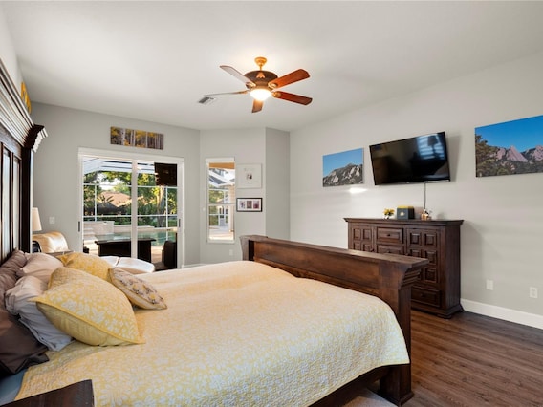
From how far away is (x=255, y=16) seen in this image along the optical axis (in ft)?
8.17

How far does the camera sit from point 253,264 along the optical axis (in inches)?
115

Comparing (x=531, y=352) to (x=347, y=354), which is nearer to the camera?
(x=347, y=354)

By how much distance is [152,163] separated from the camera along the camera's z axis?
18.8ft

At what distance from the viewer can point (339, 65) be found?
10.9 ft

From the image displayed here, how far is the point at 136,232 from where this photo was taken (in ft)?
18.1

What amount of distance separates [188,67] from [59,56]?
1303 millimetres

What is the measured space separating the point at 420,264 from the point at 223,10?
7.93 ft

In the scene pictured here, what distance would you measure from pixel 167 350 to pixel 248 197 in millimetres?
4747

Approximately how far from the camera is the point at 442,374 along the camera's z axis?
2.23m

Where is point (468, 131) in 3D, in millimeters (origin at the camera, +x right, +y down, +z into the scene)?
(2389, -873, 3568)

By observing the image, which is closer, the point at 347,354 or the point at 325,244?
the point at 347,354

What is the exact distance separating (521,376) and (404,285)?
1.30 m

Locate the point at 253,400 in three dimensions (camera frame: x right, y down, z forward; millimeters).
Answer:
(-72, 808, 1220)

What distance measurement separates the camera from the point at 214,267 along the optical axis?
2.83 meters

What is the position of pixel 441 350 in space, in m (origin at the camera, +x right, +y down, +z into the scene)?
(1.49, 1.29, 2.60)

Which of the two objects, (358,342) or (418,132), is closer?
(358,342)

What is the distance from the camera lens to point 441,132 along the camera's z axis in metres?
3.74

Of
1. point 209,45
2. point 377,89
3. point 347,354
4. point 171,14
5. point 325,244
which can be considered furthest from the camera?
point 325,244

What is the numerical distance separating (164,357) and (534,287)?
3.70 m

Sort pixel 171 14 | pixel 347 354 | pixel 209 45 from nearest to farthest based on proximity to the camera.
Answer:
1. pixel 347 354
2. pixel 171 14
3. pixel 209 45

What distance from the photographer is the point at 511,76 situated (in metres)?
3.25

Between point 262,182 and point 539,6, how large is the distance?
4413 millimetres
